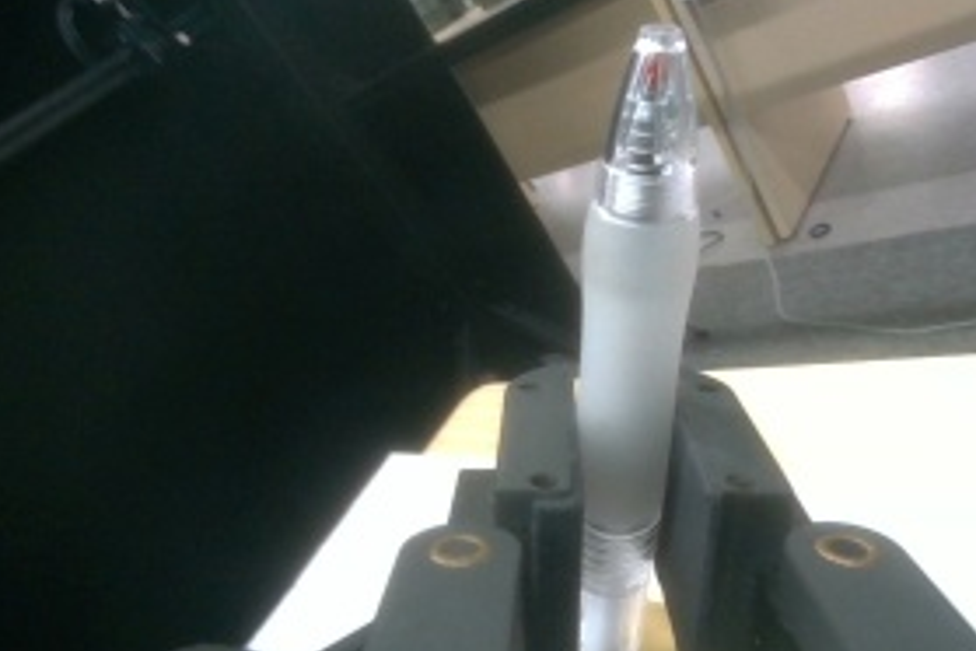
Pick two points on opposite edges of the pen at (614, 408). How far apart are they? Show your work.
True size: about 1.0 cm
Edges: (577, 407), (672, 412)
Apparent size = sqrt((672 - 577)^2 + (412 - 407)^2) = 95 px
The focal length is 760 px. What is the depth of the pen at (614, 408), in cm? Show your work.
Distance from the camera = focal length * true size / apparent size = 760 * 1.0 / 95 = 8.0 cm
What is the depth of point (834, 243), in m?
1.702
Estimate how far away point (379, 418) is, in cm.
145.8
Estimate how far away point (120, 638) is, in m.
1.133
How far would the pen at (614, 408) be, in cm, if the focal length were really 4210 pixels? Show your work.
Distance from the camera = focal length * true size / apparent size = 4210 * 1.0 / 95 = 44.3 cm
